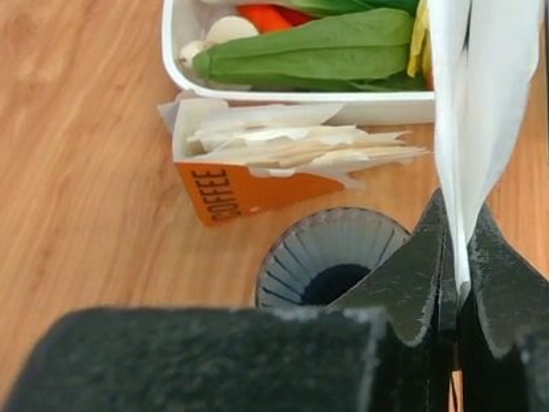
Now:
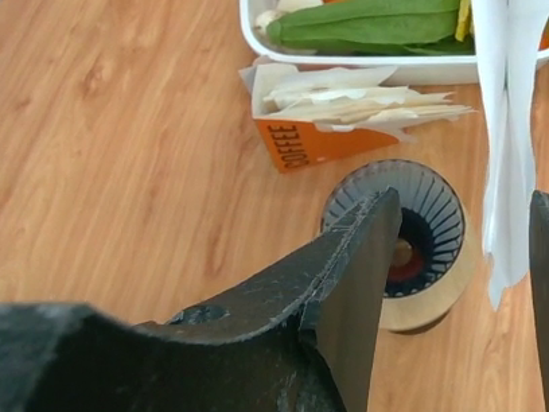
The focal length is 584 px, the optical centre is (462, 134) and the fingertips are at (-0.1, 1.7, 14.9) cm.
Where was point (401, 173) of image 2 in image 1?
[354, 223]
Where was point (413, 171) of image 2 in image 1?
[368, 221]
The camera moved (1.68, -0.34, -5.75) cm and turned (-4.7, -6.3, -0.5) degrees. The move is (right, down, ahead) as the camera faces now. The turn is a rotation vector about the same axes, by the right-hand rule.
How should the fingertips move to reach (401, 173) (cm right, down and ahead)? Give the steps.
In image 1: (354, 223)
Lens distortion: small
Without the rotation = (354, 223) rotated by (4.7, 6.3, 0.5) degrees = (419, 173)
Shift in x = 419 − 401 = 18 px
Pixels from centre = 419 − 462 = -43 px
Depth = (focal length × move right − pixels from centre × move ahead) ÷ shift = (584 × 1.68 − (-43) × (-5.75)) ÷ 18 = (981.12 − 247.25) ÷ 18 = 733.87 ÷ 18 = 40.8 cm
Right of the camera = (x − centre x) × depth ÷ focal length = (401 − 462) × 40.8 ÷ 584 = -4.3 cm
Down from the camera = (y − centre y) × depth ÷ focal length = (173 − 134) × 40.8 ÷ 584 = 2.7 cm
Offset = (right, down, depth) − fingertips = (-4.3, 2.7, 40.8) − (-0.1, 1.7, 14.9) = (-4.2, 1.0, 25.9) cm
Would closing now pinch that exact spot? no
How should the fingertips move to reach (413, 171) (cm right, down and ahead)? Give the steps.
In image 1: (368, 221)
Lens distortion: small
Without the rotation = (368, 221) rotated by (4.7, 6.3, 0.5) degrees = (433, 171)
Shift in x = 433 − 413 = 20 px
Pixels from centre = 433 − 462 = -29 px
Depth = (focal length × move right − pixels from centre × move ahead) ÷ shift = (584 × 1.68 − (-29) × (-5.75)) ÷ 20 = (981.12 − 166.75) ÷ 20 = 814.37 ÷ 20 = 40.7 cm
Right of the camera = (x − centre x) × depth ÷ focal length = (413 − 462) × 40.7 ÷ 584 = -3.4 cm
Down from the camera = (y − centre y) × depth ÷ focal length = (171 − 134) × 40.7 ÷ 584 = 2.6 cm
Offset = (right, down, depth) − fingertips = (-3.4, 2.6, 40.7) − (-0.1, 1.7, 14.9) = (-3.3, 0.9, 25.8) cm
Would closing now pinch that exact spot? no
